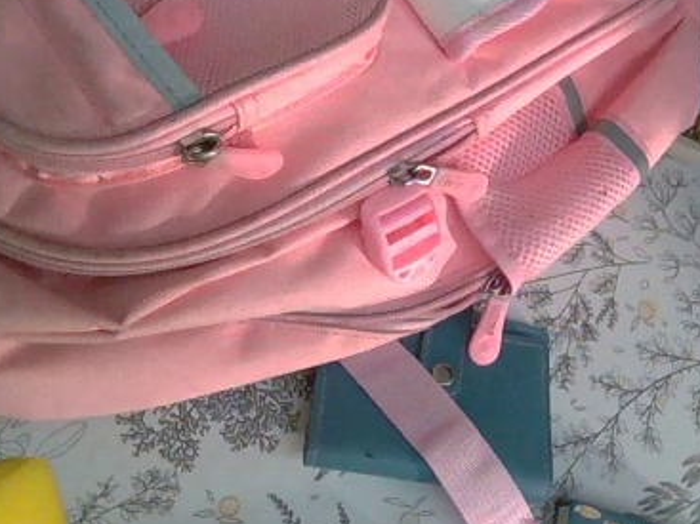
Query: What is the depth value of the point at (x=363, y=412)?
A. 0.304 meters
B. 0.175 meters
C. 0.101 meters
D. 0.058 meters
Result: A.
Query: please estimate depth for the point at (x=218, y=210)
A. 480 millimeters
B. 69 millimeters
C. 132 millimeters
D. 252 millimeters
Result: D.
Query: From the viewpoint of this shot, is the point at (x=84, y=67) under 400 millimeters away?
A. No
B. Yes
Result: B.
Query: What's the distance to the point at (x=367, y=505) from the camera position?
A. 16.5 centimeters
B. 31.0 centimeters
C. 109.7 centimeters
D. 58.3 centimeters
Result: B.
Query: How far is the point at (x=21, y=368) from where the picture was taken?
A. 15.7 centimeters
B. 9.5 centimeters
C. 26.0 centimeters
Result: C.
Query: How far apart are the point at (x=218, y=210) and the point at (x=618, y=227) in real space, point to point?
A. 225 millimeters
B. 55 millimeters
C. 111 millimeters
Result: A.
